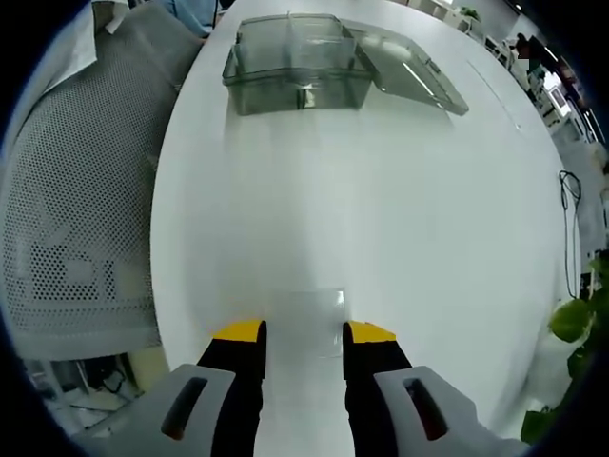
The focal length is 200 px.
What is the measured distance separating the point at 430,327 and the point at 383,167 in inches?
5.19

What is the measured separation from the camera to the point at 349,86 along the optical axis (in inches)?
4.77

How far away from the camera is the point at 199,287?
0.123m

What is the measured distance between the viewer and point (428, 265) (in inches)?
5.11

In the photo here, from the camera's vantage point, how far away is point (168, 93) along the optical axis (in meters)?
0.169

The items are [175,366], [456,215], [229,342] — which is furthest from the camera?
[456,215]

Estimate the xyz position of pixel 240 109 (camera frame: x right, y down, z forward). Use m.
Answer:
(-0.054, -0.102, 0.138)

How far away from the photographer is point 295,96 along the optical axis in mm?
131

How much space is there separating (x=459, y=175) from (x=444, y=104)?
0.072 m

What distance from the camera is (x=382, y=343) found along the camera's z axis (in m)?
0.077

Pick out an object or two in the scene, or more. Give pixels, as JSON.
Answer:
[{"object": "short clear rectangular divider", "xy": [305, 319]}, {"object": "grey mesh chair", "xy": [85, 190]}]

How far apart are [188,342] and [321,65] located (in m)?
0.292

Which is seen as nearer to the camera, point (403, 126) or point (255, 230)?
point (255, 230)

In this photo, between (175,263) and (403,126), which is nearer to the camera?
(175,263)

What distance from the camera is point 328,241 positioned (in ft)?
0.432

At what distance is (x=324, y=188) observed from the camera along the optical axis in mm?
138

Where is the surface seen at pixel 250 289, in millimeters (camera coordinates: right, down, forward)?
(-36, 37, 124)

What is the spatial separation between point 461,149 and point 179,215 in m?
0.273
